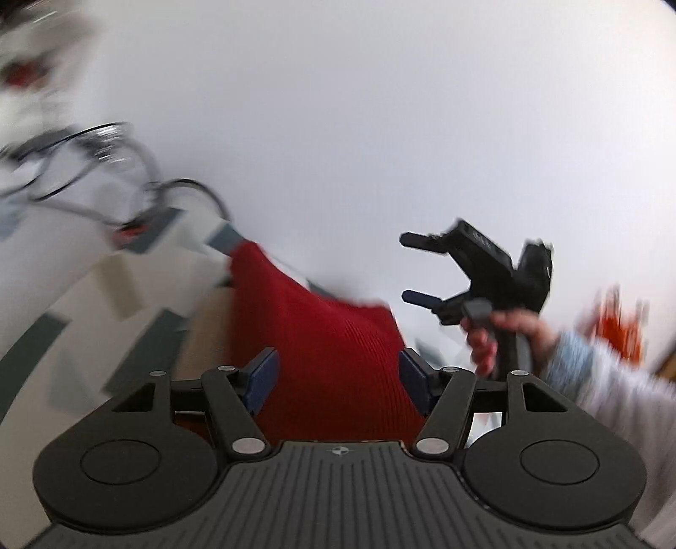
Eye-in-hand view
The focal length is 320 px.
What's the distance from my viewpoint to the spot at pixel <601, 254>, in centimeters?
The depth is 60.7cm.
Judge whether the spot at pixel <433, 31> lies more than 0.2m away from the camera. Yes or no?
Yes.
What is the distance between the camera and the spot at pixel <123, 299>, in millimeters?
Roughly 271mm.
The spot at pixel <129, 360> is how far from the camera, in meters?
The camera is 0.230m from the spot at pixel <129, 360>.
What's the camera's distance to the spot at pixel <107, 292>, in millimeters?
Estimated at 260mm.
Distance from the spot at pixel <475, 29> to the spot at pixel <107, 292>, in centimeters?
Around 67.6cm.
